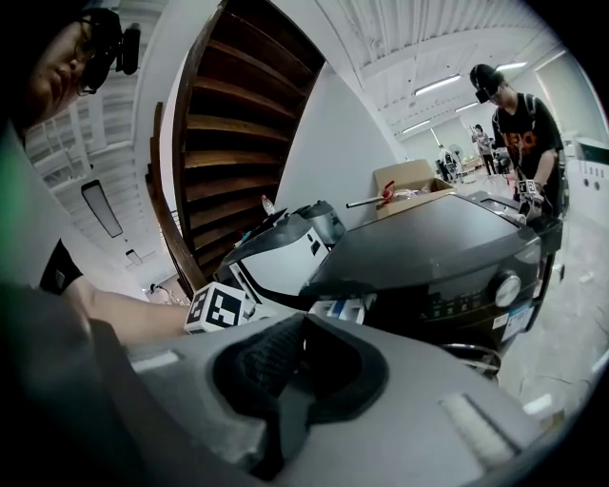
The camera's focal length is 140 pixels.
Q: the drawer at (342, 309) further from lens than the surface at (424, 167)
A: no
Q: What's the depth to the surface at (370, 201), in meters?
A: 0.985m from the camera.
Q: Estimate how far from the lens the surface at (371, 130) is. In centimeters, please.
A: I'd say 121.1cm.
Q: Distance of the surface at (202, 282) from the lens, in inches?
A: Its depth is about 52.3in.
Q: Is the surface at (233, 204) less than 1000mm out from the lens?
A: no
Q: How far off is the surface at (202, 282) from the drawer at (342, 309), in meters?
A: Roughly 1.568m in a straight line.
